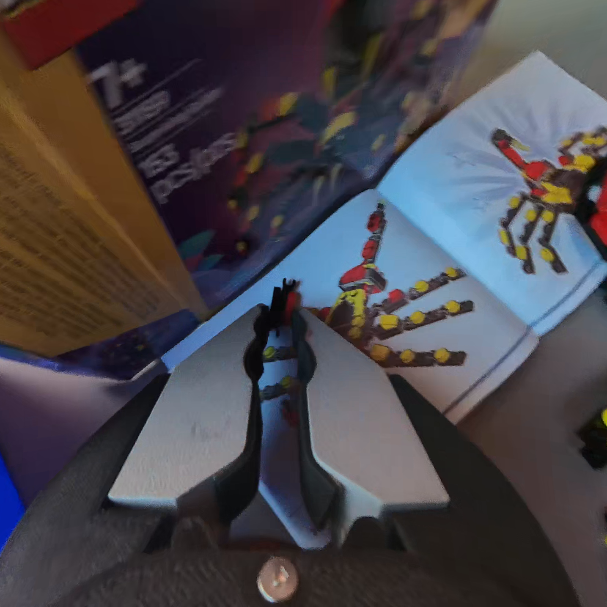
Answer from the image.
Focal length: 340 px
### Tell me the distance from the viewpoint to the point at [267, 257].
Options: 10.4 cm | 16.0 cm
16.0 cm

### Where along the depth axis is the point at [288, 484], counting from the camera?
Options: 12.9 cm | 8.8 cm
12.9 cm

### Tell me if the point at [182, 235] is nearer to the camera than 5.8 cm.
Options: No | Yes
No

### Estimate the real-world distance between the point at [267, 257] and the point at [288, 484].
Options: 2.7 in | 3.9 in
3.9 in

